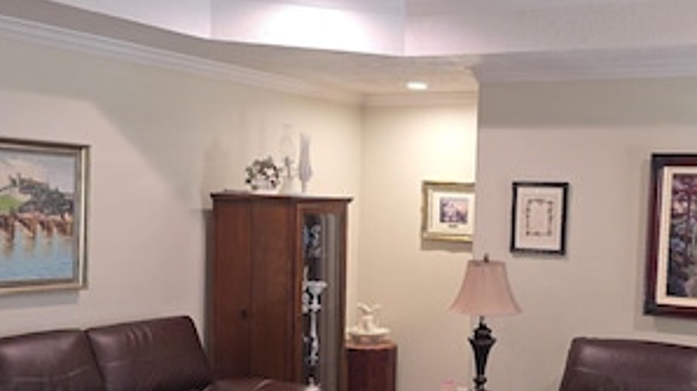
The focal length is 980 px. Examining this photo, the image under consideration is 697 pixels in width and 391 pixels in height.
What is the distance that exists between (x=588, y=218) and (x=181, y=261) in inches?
92.0

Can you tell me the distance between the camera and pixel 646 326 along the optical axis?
5.15m

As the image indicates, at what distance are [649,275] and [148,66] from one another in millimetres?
2936

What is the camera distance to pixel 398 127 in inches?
284

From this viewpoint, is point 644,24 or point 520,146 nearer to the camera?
point 644,24

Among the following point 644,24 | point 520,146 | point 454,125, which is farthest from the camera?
point 454,125

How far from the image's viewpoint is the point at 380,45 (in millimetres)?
5362

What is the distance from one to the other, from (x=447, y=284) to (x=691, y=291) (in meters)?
2.21

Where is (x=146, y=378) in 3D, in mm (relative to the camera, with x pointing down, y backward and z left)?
(912, -4925, 1002)

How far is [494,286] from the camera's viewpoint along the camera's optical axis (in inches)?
190

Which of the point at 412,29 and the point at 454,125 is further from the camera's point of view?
the point at 454,125

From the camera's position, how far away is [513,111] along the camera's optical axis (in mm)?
5659

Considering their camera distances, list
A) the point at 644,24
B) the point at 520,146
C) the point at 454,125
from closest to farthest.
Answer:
the point at 644,24 < the point at 520,146 < the point at 454,125

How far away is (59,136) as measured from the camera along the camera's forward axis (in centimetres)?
500

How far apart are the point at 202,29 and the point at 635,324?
276 centimetres

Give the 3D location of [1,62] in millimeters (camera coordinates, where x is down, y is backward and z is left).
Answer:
(-603, -4709, 1583)

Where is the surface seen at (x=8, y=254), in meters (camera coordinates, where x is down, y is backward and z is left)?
(0.28, -4.71, 1.58)

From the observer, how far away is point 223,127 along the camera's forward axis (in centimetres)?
602

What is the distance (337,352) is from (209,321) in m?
0.80

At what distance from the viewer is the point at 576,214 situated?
5402 millimetres

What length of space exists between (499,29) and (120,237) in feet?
7.53

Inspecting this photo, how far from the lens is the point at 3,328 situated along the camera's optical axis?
472 cm
